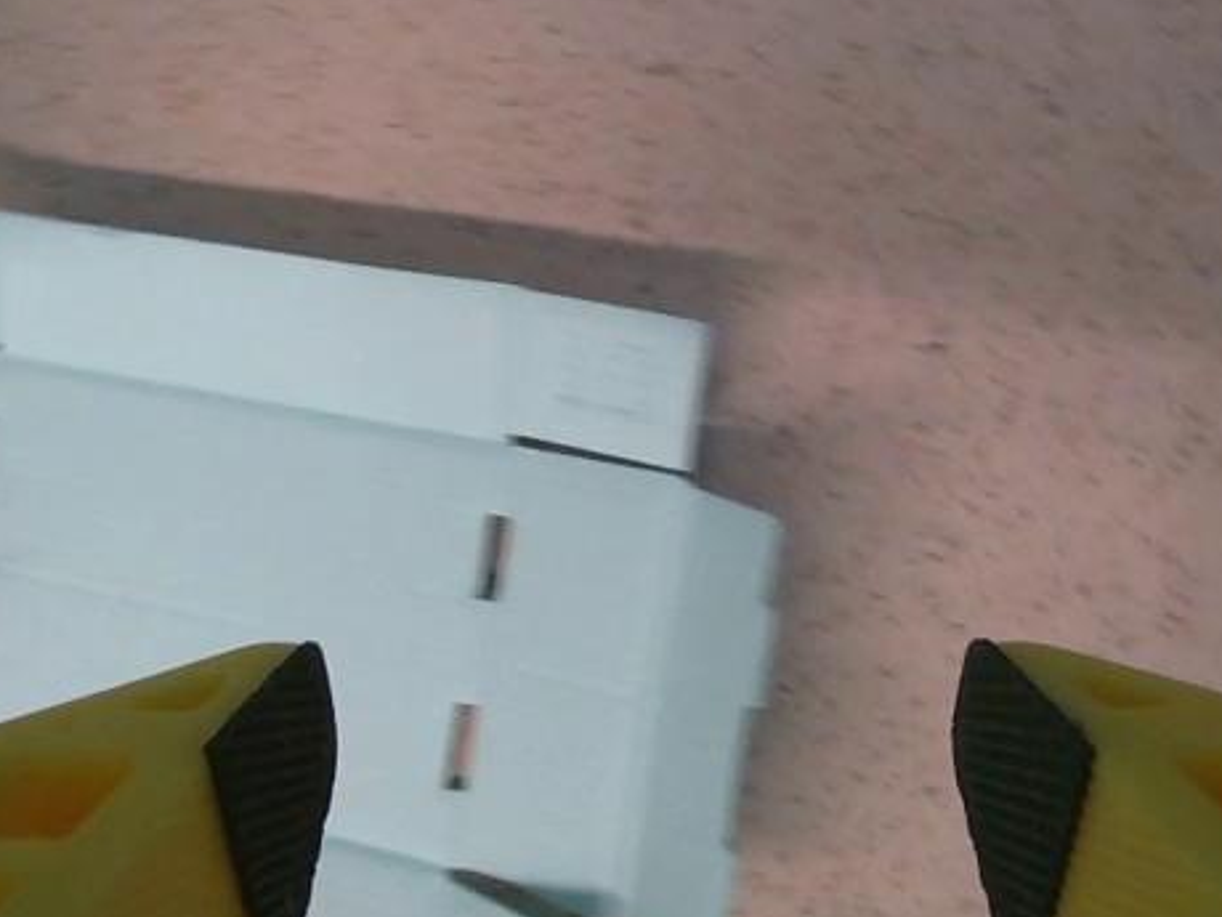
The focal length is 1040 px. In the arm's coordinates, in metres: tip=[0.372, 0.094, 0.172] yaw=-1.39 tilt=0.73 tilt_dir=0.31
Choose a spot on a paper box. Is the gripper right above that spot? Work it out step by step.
Paper box: at (251, 458)
Going straight down, the gripper lands at: (716, 629)
Gap right in the picture ≈ -0.118 m
Gap up in the picture ≈ 0.042 m
Picture right, in the arm's axes = (cos(yaw), sin(yaw)) = (cos(-1.39), sin(-1.39)) = (0.180, -0.984)
Picture up, in the arm's axes = (-sin(yaw), cos(yaw)) = (0.984, 0.180)
Move = gap right × picture right + gap up × picture up = -0.118 × (0.180, -0.984) + 0.042 × (0.984, 0.180) = (0.020, 0.124) m
Goal = tip + move = (0.372, 0.094) + (0.020, 0.124) = (0.392, 0.218) m
Distance to move = √(0.020² + 0.124²) = 0.126 m
Lined up (within 0.02 m)? 0.126 ≥ 0.02, so no
